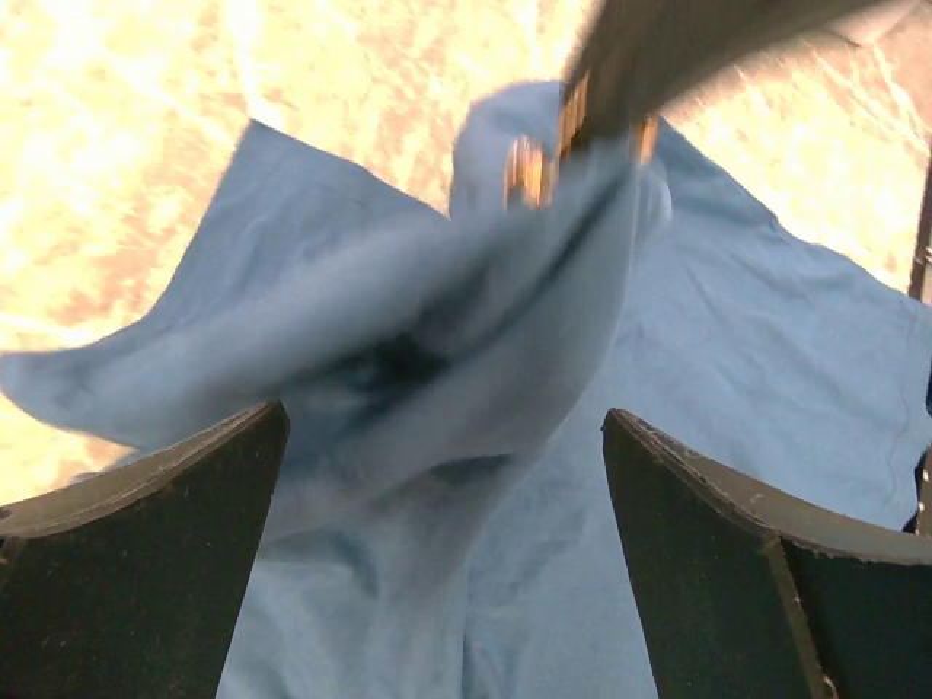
Measured at the fingertips, my distance to the garment at (x=434, y=605) is 17cm.
